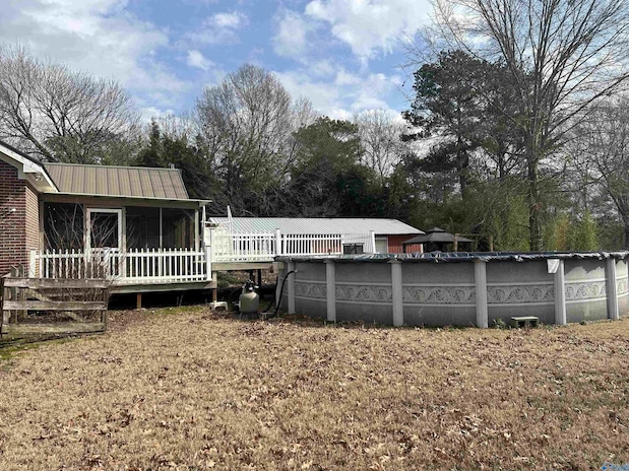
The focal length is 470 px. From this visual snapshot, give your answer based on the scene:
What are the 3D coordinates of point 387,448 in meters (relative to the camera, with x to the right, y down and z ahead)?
(0.57, 1.65, 3.63)

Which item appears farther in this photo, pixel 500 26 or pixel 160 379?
pixel 500 26

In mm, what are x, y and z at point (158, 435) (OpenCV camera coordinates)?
(-1304, 1672, 3924)

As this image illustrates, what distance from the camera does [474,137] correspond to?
81.3 ft

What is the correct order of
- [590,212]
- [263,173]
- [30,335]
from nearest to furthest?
1. [30,335]
2. [590,212]
3. [263,173]

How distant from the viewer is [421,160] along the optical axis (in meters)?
35.4

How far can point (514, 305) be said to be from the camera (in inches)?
339

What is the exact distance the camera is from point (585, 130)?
1978 centimetres

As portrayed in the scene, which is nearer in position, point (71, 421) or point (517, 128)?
point (71, 421)

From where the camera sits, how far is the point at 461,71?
1950 centimetres

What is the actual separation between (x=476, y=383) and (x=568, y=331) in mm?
3958

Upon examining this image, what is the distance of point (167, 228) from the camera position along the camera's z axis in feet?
52.5

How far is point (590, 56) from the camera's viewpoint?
60.1ft

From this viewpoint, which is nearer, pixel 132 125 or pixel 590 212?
pixel 590 212

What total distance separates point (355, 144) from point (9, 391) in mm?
35690

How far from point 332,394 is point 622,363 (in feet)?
11.8

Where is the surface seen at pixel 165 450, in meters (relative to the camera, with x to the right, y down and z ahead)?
(-1.16, 1.67, 3.67)

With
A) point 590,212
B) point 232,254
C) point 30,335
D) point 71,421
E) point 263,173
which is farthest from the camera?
point 263,173

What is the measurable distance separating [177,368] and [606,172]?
75.7 feet

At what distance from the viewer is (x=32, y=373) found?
5.86 m

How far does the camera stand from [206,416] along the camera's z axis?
171 inches

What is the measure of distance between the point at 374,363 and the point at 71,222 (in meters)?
9.96

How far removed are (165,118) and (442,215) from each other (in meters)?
21.6
